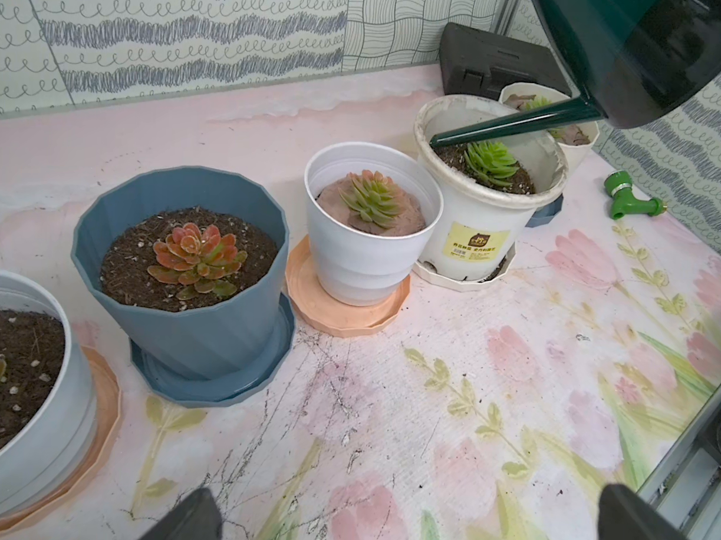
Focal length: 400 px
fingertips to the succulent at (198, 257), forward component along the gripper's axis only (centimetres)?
20.9 centimetres
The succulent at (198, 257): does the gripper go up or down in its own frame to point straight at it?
down
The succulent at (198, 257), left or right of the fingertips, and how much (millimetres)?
left 156 millimetres
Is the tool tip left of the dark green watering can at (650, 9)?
yep
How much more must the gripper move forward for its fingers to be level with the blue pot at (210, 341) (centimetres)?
17.0 centimetres
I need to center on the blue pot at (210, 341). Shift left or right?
left
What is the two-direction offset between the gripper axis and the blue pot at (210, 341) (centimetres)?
left 13.9 centimetres and down 7.1 centimetres
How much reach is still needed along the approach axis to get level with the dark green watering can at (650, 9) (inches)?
10.9 inches
